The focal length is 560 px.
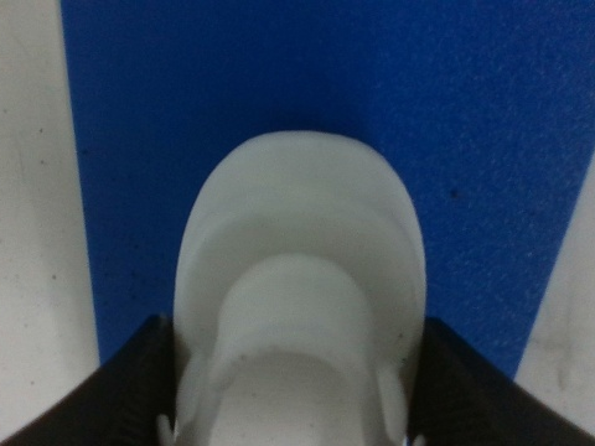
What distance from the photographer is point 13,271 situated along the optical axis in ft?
0.447

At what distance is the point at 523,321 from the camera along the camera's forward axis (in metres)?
0.133

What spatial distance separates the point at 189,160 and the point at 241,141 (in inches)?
0.49

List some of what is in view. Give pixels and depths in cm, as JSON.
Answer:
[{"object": "mat", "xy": [482, 148], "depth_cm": 11.7}, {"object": "shoe", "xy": [295, 297], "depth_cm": 10.1}]

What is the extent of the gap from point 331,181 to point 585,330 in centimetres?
6.9

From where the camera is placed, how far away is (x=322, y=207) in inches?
4.24

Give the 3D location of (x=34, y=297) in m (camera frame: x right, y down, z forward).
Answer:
(-0.067, 0.019, 0.139)

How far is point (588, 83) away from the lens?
4.35 inches

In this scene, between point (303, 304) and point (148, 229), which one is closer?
point (303, 304)

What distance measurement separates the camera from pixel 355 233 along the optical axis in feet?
0.352

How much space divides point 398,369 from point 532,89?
60 millimetres

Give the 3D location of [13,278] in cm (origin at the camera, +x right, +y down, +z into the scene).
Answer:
(-7.1, 1.4, 13.7)

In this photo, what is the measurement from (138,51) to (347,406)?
0.261ft

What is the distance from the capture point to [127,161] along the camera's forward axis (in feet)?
0.401

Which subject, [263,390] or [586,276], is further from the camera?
[586,276]

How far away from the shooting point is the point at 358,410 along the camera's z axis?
99mm

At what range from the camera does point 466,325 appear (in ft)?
0.440
